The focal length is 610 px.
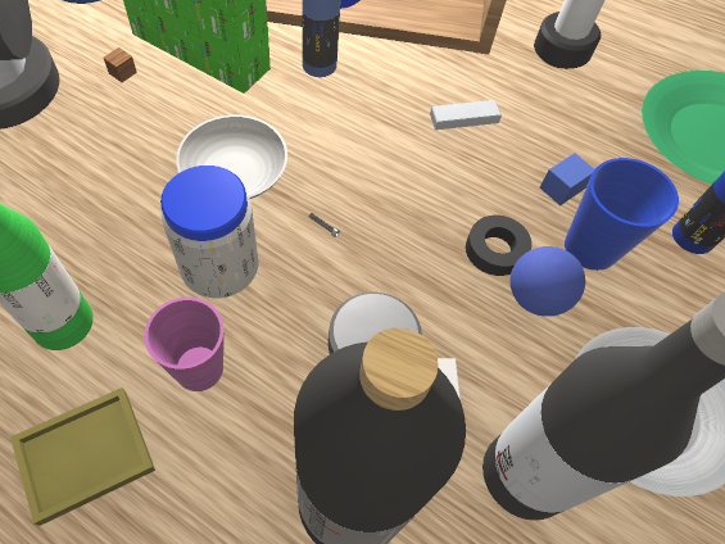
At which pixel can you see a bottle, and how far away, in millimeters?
(374, 440), 267 millimeters

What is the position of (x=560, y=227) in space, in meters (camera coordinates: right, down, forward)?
(0.209, -0.047, 0.676)

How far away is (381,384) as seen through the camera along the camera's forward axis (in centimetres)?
23.9

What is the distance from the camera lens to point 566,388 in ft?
1.236

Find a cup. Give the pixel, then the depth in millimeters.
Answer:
(626, 199), 635 millimeters

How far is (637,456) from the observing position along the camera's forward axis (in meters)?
0.352

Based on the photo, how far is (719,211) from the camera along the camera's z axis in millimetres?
619

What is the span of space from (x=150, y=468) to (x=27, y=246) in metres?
0.209

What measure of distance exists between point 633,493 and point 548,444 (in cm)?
19.2

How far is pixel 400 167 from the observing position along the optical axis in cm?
70.3

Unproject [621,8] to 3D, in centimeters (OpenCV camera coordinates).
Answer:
(34.7, -35.5, 87.3)

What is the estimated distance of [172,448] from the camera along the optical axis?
52.0 centimetres

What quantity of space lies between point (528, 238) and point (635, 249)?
0.120 meters

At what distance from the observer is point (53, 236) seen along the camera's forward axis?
61.9 cm

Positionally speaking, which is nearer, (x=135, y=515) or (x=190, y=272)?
(x=135, y=515)

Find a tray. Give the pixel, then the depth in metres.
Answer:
[81,456], 0.506 metres

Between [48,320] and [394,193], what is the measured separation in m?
0.377

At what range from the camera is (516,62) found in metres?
0.805
